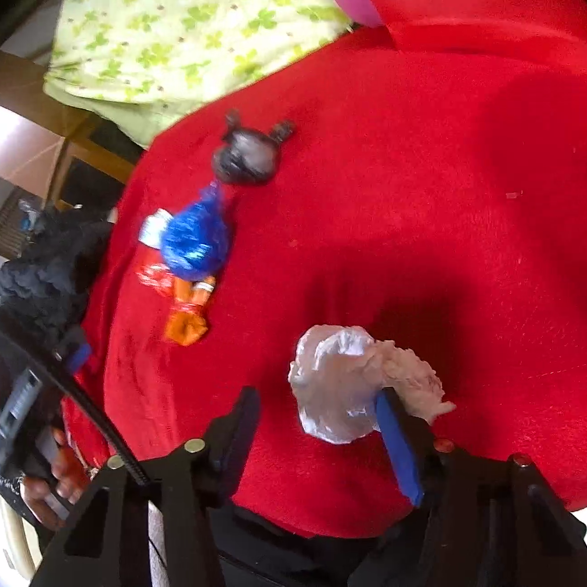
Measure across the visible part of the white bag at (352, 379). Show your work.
Physical span ≈ 6.0 cm
Edge pixels: (293, 393), (426, 362)
Span in pixels = √((426 − 293)² + (393 − 362)²) = 137 px
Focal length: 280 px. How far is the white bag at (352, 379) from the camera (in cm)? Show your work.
Distance = focal length × physical span / span in pixels = 280 × 6.0 / 137 = 12.3 cm
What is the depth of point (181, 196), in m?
0.426
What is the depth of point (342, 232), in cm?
16.6
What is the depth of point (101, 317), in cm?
50.4
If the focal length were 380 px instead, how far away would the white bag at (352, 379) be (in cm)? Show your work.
Distance = focal length × physical span / span in pixels = 380 × 6.0 / 137 = 16.6 cm
